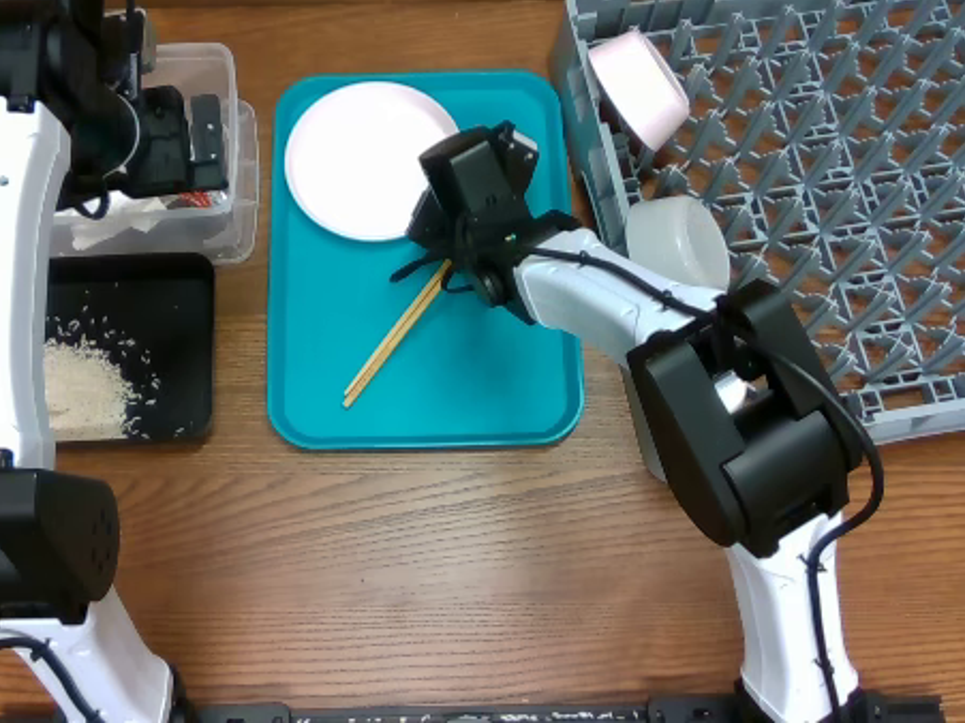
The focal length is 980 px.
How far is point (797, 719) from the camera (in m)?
0.652
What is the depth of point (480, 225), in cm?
76.4
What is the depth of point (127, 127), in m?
0.612
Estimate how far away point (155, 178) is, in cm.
64.9
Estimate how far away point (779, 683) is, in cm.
64.5
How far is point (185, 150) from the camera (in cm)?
64.8
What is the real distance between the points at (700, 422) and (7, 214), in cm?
36.6
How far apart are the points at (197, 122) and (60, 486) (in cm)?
30.9
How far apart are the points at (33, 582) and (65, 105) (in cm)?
23.9
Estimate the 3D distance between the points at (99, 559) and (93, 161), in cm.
25.0
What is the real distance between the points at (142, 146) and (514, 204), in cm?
28.9
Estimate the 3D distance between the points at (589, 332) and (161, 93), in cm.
32.8
